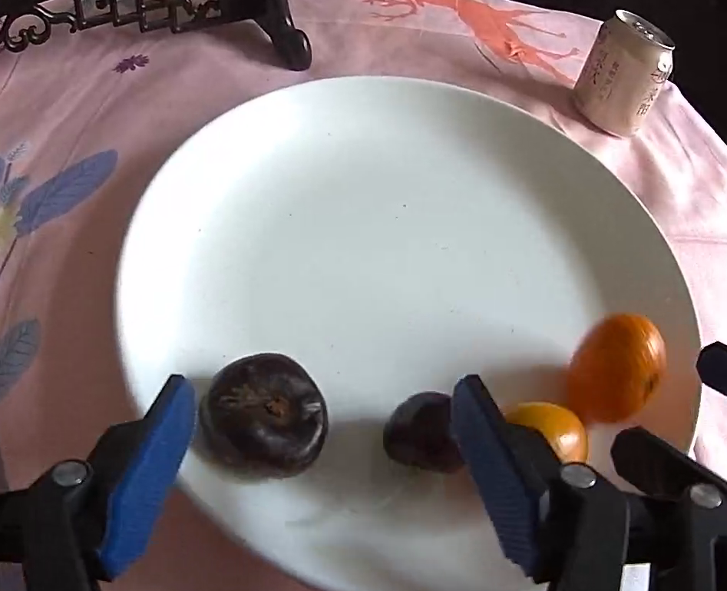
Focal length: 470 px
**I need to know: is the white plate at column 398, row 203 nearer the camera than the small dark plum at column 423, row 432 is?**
No.

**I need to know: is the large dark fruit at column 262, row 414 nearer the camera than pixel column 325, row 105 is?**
Yes.

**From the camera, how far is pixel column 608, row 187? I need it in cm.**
23.2 centimeters, roughly.

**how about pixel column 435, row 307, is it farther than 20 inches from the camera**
No.

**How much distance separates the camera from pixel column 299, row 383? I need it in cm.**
14.9 centimeters from the camera.

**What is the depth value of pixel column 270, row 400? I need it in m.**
Somewhere near 0.142 meters.

